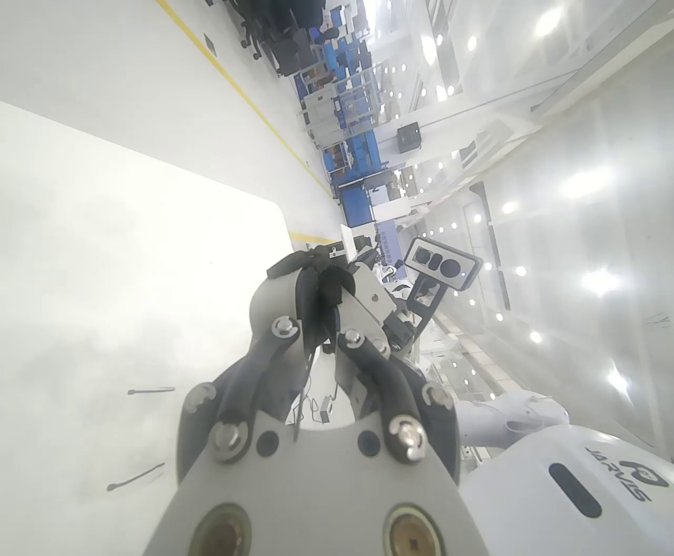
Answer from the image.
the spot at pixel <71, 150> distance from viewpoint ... 278 mm
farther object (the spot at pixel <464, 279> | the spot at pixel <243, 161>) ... the spot at pixel <243, 161>
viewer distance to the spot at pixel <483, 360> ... 5669 mm
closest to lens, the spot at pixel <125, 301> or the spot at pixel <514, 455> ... the spot at pixel <125, 301>
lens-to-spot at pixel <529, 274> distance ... 4829 mm
